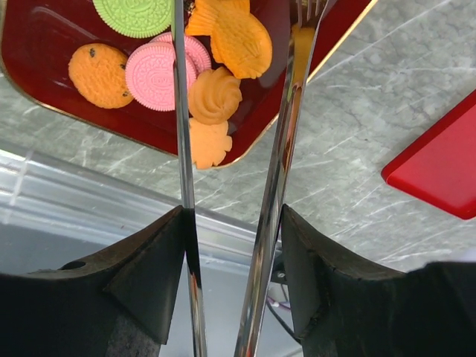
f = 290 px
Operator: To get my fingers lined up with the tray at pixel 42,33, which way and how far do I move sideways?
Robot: 0.113 meters left
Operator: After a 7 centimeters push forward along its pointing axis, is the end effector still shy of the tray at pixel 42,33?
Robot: yes
